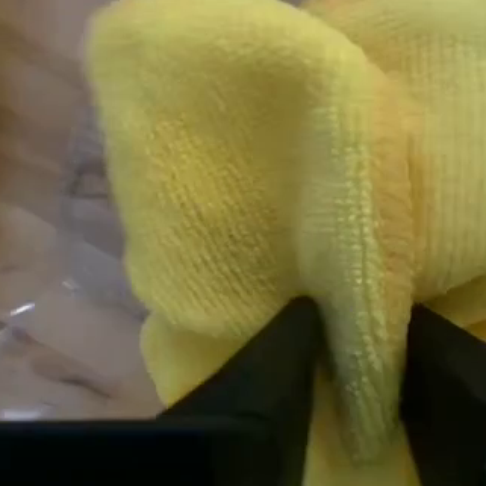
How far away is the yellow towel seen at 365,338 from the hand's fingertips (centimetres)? about 2.8cm
